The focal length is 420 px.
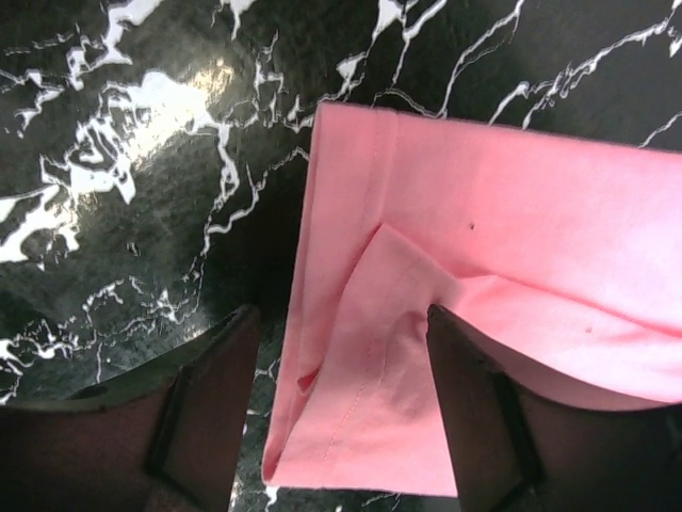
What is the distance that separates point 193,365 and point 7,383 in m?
0.109

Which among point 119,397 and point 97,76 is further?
point 97,76

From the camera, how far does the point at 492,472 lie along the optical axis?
85 mm

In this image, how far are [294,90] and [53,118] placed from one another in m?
0.074

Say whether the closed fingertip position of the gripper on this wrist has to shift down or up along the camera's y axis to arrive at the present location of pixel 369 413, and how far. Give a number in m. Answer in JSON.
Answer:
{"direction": "down", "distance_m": 0.036}

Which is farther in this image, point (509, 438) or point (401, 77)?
point (401, 77)

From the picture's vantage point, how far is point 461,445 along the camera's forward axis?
10.7 centimetres

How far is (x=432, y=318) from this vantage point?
140 mm

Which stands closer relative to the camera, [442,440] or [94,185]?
[94,185]

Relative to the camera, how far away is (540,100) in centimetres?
14.2

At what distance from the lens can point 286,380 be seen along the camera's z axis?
0.158 m

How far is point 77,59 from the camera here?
12.1 centimetres

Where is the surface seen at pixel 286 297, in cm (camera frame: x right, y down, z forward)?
(-2.2, 1.3, 15.3)

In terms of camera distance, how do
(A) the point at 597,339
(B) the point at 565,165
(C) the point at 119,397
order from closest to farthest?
(C) the point at 119,397, (B) the point at 565,165, (A) the point at 597,339

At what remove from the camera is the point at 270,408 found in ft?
0.545

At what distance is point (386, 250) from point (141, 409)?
9.0 centimetres

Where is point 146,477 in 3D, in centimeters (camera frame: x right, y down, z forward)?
(-3.3, 3.5, 6.8)

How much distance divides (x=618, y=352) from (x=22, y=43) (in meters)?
0.232

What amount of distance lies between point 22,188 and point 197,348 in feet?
0.275

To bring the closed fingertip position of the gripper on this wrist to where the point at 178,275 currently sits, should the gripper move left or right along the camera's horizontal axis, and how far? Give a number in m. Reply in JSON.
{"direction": "left", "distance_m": 0.056}

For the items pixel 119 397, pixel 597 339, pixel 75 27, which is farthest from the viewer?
pixel 597 339

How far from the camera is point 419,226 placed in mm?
142

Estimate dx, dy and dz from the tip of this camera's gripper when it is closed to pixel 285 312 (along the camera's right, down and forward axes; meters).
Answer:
(-0.020, 0.000, 0.005)

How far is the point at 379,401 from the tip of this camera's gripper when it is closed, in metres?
0.034

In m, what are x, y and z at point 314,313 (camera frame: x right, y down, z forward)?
(-0.010, 0.018, 0.143)

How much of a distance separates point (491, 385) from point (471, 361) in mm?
14

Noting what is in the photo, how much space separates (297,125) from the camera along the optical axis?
135mm
